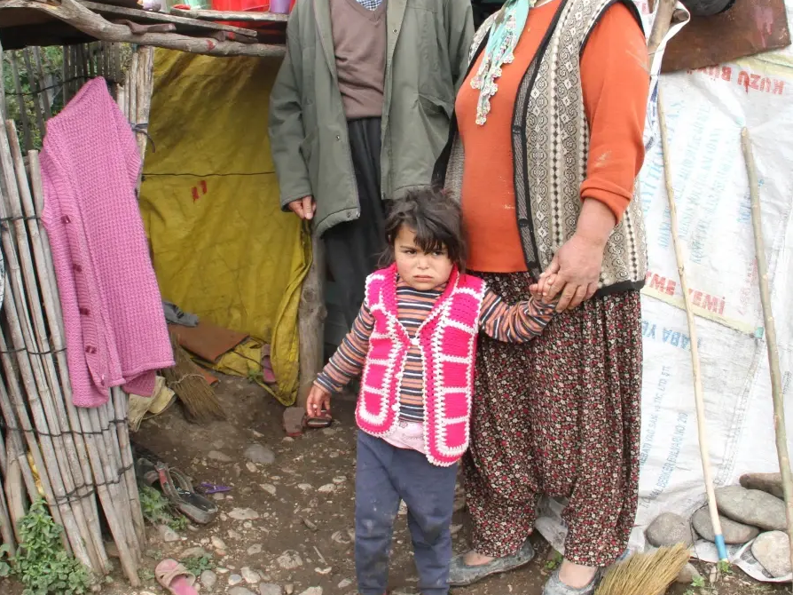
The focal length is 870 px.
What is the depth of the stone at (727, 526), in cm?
293.6
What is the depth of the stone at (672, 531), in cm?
296.3
